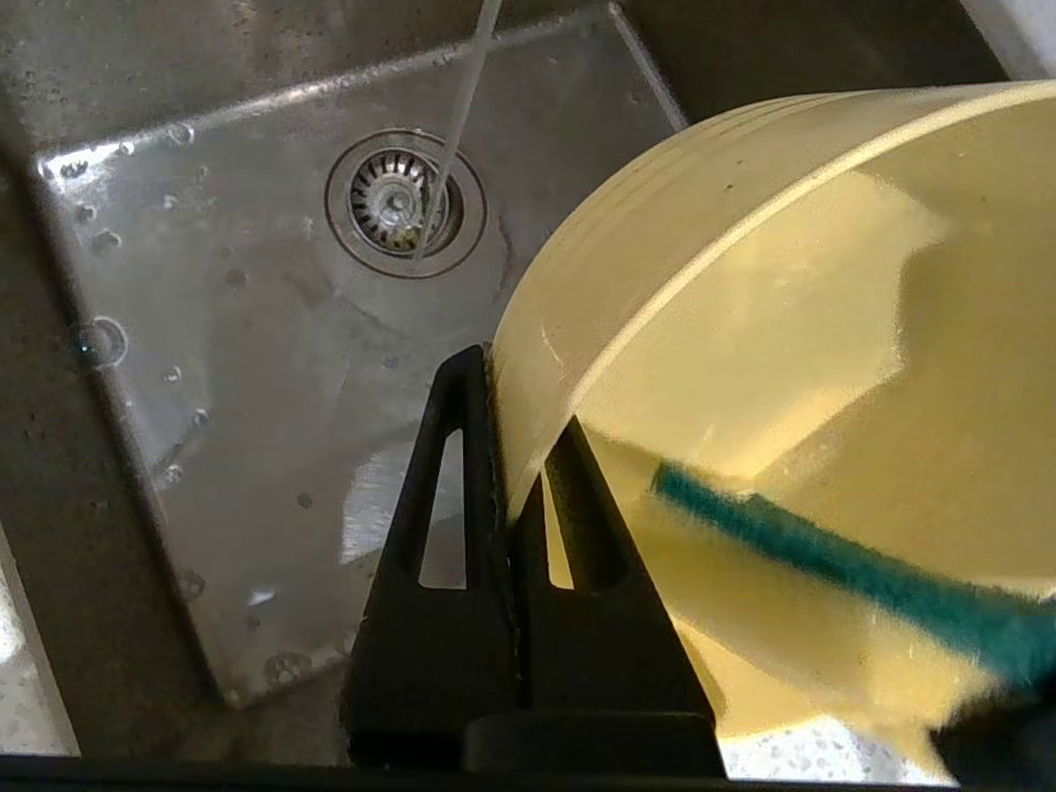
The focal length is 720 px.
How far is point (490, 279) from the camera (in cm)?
53.0
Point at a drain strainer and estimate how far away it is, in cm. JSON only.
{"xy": [380, 201], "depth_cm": 53.1}
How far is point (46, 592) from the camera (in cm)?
25.9
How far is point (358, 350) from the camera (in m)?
0.502
